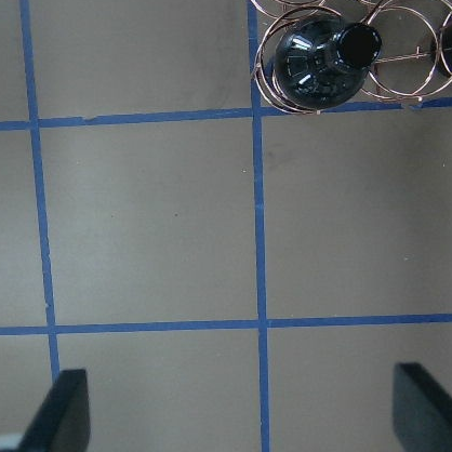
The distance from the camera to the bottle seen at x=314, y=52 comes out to three hundred fifty-eight millimetres.
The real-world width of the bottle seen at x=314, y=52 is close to seventy millimetres.
